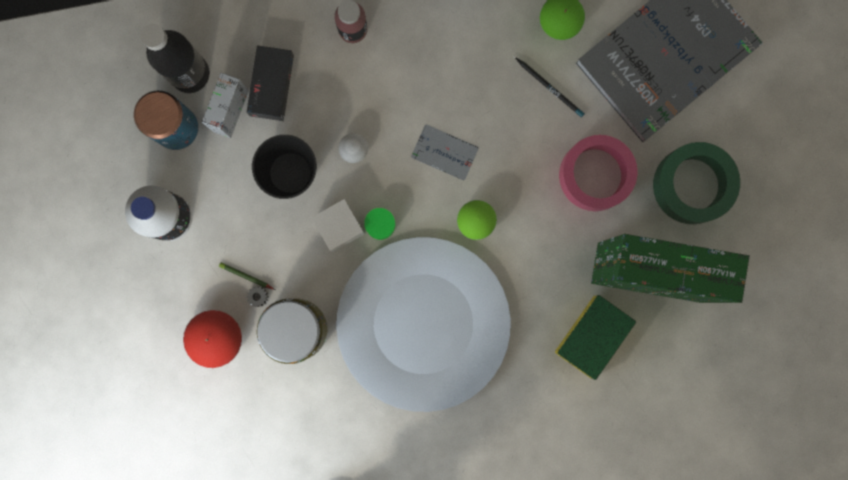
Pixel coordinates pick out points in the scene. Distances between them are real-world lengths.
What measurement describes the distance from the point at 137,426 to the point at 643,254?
75.7 cm

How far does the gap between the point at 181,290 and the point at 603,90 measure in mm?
676

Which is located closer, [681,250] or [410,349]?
[681,250]

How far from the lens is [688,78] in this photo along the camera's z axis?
1621 millimetres

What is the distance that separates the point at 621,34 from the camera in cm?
162.4

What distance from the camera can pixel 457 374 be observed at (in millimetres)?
1611

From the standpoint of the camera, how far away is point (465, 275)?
1.618 meters

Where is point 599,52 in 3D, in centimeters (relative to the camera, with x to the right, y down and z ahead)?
(25.3, -27.1, 162.3)

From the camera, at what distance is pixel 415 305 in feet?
5.318

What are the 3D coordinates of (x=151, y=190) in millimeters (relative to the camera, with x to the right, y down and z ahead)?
(-366, -66, 1509)

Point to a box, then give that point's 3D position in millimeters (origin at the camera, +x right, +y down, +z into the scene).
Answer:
(225, 105), at (-273, -185, 1548)

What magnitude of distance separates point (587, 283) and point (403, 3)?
490 millimetres

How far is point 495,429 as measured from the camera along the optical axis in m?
1.616

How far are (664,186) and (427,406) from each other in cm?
45.9

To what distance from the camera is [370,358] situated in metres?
1.610

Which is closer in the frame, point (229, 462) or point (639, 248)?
point (639, 248)

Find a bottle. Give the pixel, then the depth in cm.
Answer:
(351,21), 154.8 cm

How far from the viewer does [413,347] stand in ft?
5.307
